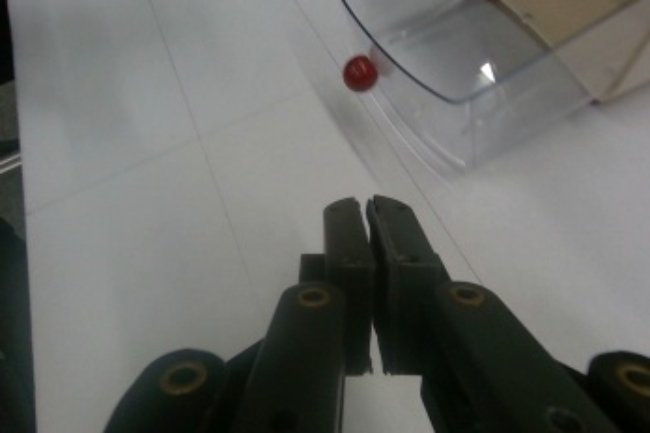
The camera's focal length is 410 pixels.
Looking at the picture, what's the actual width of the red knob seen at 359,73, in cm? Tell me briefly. 1.5cm
